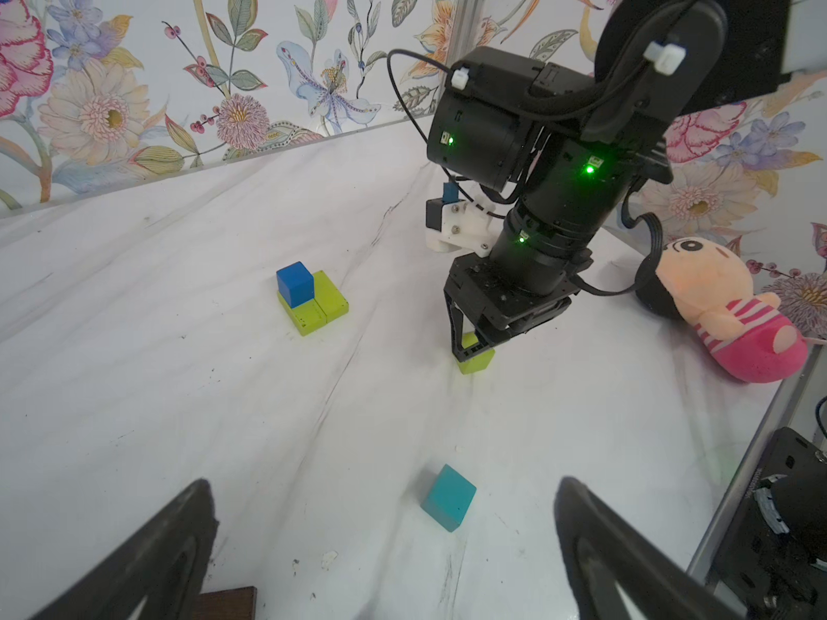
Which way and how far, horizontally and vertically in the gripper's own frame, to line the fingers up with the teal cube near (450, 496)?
Move the gripper 2.1 inches to the right and 6.3 inches down.
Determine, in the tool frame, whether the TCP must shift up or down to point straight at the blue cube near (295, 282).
For pointing at the blue cube near (295, 282), the required vertical shift in the gripper frame is down.
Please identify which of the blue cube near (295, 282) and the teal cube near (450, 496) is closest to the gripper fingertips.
The teal cube is the closer one.
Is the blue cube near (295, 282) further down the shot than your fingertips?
No.
